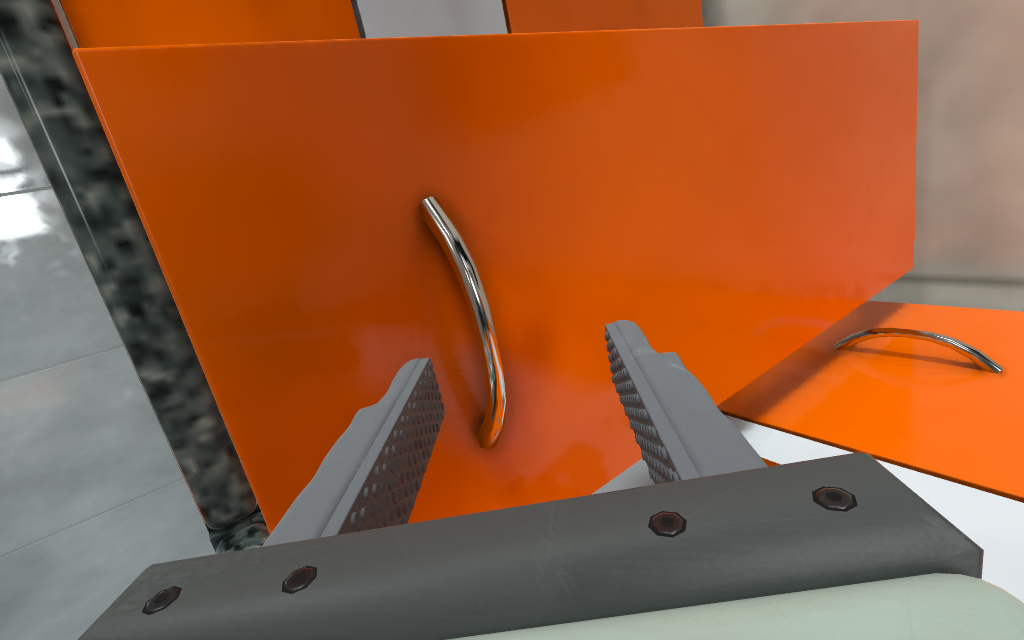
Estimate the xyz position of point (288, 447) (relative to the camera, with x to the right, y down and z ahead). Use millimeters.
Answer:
(-94, 54, 208)

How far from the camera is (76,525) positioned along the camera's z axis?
0.904 metres

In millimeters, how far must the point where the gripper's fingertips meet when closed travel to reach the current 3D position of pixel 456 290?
76

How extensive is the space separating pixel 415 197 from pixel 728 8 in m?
0.782

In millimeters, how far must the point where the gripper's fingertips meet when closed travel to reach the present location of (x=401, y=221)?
92

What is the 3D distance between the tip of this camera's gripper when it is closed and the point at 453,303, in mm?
73

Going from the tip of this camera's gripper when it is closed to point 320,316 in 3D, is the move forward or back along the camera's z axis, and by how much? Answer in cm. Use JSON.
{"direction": "forward", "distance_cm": 2.5}

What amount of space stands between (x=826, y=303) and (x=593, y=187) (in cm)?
32.0

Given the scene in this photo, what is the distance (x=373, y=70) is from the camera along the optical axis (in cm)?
21.0

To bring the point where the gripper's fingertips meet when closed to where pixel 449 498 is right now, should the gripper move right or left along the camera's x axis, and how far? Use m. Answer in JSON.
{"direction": "left", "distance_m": 0.036}

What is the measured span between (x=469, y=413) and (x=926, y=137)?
2.348ft

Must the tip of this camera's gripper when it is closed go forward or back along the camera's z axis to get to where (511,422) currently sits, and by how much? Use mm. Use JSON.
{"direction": "forward", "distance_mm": 89}

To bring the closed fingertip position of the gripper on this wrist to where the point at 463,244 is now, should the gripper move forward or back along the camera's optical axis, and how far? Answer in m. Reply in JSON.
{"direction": "forward", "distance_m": 0.037}

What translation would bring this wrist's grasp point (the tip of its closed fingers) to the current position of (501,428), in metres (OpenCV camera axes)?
(-0.009, 0.036, 0.064)

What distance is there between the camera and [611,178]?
0.296m

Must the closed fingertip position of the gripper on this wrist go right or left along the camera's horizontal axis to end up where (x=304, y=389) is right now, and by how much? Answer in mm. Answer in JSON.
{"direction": "left", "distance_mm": 92}

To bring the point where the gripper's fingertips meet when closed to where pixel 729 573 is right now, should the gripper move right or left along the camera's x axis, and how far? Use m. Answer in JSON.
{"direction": "right", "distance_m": 0.020}

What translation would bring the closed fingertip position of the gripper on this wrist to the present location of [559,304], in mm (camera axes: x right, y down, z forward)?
(23, -28, 99)

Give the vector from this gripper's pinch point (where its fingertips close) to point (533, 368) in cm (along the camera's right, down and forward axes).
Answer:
(0.8, 0.9, 9.4)

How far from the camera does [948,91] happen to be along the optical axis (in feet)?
1.953
